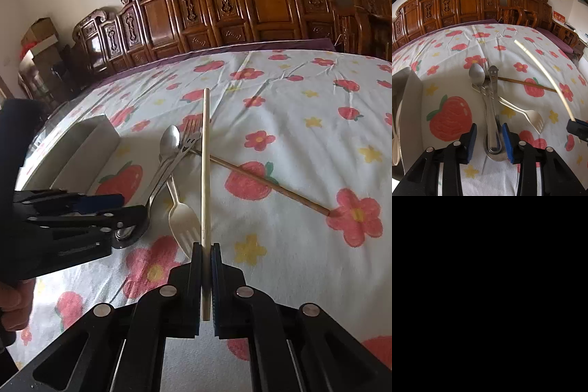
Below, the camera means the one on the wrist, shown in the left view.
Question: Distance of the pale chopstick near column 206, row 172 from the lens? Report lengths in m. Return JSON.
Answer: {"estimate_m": 0.16}

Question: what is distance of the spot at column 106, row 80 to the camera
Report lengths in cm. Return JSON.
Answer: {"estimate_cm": 138}

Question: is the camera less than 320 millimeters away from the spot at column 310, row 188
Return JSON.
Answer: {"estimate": true}

